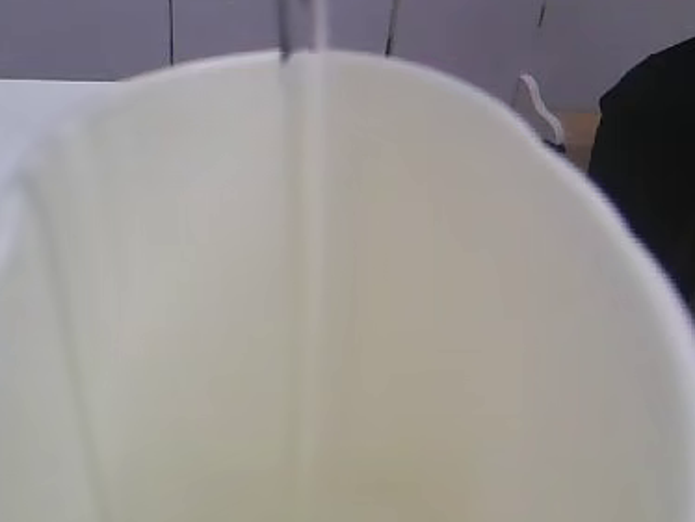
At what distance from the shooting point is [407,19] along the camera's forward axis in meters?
1.771

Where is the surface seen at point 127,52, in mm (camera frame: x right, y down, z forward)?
(-369, -349, 1512)

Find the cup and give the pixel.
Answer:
[316,459]

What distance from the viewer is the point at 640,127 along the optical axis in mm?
920

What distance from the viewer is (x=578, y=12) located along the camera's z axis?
1.897m

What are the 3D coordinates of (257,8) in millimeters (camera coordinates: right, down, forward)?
(-154, -430, 1549)

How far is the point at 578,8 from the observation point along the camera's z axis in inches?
74.55

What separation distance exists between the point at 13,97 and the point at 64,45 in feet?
3.657

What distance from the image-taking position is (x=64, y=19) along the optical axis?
1.445 meters

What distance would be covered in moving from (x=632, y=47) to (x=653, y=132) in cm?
117.3

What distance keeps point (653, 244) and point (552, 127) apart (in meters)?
1.086

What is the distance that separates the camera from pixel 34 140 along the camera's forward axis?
39.7cm

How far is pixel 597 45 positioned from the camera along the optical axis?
1.967m

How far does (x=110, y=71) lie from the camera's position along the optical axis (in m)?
1.525

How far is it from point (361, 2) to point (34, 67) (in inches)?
23.98
